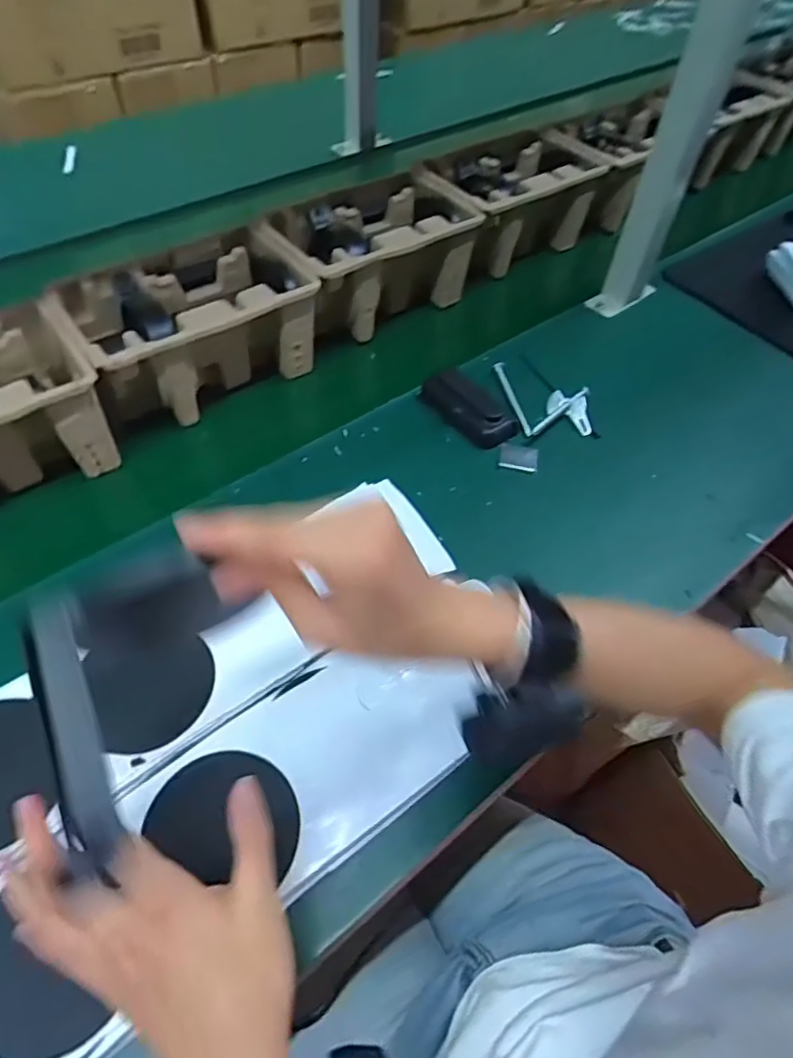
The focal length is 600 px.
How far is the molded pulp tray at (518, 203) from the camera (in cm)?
80.1
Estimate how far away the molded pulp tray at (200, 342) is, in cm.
60.9
